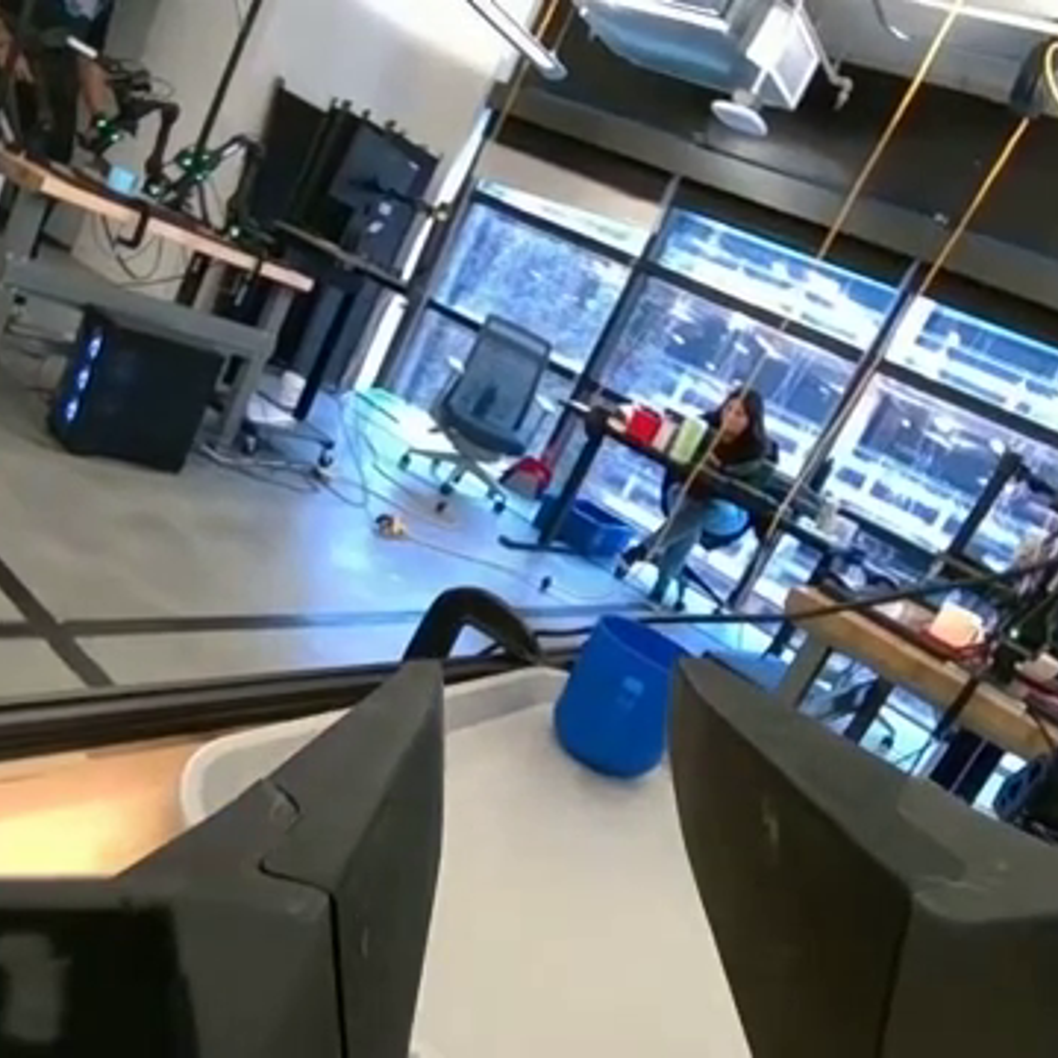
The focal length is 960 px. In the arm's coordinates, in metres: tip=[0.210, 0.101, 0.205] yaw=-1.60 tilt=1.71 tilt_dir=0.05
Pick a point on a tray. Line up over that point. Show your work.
Tray: pixel (574, 968)
Going straight down, the gripper lands: below the image
Offset right in the image ≈ 0.137 m
Offset up in the image ≈ 0.290 m
Image right, in the arm's axes = (cos(yaw), sin(yaw)) = (cos(-1.60), sin(-1.60)) = (-0.029, -1.000)
Image up, in the arm's axes = (-sin(yaw), cos(yaw)) = (1.000, -0.029)
Move = offset right × image right + offset up × image up = 0.137 × (-0.029, -1.000) + 0.290 × (1.000, -0.029) = (0.286, -0.145) m
Target = tip + move = (0.210, 0.101) + (0.286, -0.145) = (0.496, -0.044) m
Length of the move = √(0.286² + (-0.145)²) = 0.321 m
Already lined up (within 0.02 m)? 0.321 ≥ 0.02, so no
